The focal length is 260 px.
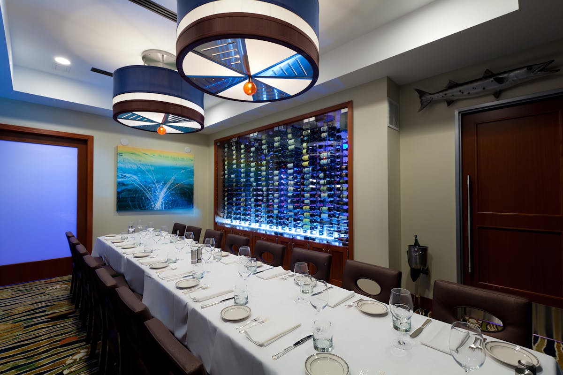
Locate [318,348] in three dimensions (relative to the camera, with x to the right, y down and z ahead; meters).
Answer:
(0.15, 0.65, 1.04)

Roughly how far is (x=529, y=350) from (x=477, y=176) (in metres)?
2.19

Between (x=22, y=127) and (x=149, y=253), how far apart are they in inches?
129

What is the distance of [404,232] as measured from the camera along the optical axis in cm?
321

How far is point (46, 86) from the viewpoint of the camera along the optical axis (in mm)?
3734

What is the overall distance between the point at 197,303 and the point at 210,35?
1.48 meters

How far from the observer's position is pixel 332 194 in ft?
11.5

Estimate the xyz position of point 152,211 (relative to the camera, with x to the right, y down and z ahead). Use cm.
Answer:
(-256, 48, 511)

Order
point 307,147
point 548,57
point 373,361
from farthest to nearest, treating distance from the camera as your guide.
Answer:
point 307,147 > point 548,57 > point 373,361

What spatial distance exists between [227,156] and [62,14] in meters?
3.32

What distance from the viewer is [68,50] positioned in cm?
318

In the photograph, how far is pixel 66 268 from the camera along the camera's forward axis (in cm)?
432

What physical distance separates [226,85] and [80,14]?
6.15 ft

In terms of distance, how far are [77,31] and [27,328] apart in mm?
3151

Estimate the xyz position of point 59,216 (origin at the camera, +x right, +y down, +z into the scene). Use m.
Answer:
(-3.69, 0.49, 4.28)

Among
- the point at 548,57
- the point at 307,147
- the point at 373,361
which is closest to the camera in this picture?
the point at 373,361

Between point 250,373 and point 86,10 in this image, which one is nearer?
point 250,373

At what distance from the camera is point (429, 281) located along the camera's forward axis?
9.83ft

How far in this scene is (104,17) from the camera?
255 centimetres

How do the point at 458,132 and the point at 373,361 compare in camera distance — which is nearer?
the point at 373,361

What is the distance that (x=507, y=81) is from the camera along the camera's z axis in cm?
247

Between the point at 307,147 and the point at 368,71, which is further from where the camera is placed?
the point at 307,147

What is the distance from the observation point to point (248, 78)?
190cm
